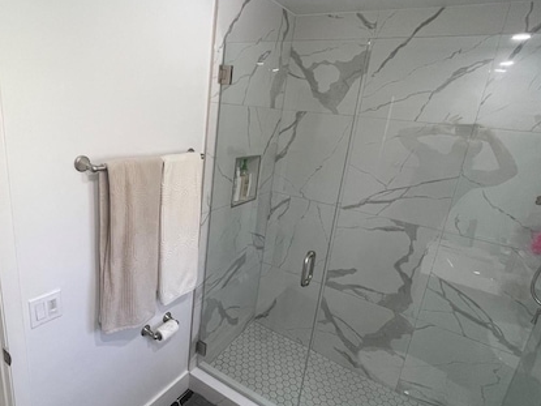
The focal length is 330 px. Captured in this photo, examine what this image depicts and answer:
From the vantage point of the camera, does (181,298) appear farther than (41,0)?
Yes

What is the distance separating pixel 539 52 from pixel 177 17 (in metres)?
1.65

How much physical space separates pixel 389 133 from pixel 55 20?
1794mm

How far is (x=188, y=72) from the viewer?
142cm

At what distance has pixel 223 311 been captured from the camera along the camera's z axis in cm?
224

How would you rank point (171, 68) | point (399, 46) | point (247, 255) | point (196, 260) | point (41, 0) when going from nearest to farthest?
point (41, 0)
point (171, 68)
point (196, 260)
point (399, 46)
point (247, 255)

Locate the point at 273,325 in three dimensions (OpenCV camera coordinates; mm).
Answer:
(-9, 966, 2593)

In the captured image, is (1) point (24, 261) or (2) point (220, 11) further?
(2) point (220, 11)

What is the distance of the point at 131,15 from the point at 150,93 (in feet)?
0.91

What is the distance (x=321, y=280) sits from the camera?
7.64 feet

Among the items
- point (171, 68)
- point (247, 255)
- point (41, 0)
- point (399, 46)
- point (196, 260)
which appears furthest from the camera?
point (247, 255)

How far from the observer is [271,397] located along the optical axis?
1.97 m

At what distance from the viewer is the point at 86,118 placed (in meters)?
1.04

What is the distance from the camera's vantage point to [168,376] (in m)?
1.84

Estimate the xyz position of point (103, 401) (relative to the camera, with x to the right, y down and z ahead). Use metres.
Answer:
(-0.79, 0.93, 1.41)

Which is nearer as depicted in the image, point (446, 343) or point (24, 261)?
point (24, 261)

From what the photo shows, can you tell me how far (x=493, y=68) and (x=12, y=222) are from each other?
2.21 meters

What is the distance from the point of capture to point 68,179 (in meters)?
1.03

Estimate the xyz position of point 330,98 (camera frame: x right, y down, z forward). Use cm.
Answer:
(35, -67, 218)

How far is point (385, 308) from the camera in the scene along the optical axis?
2.26 metres

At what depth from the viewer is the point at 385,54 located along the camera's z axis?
2031 millimetres

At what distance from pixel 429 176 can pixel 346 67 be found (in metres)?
0.80

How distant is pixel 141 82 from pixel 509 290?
82.6 inches
